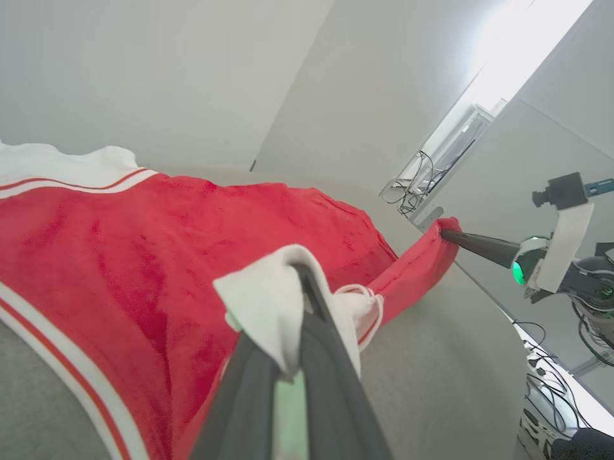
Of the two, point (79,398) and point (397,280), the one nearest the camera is point (79,398).
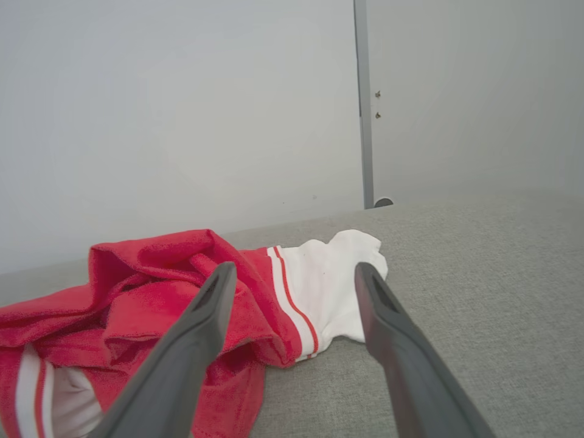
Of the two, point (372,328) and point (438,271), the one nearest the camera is point (372,328).
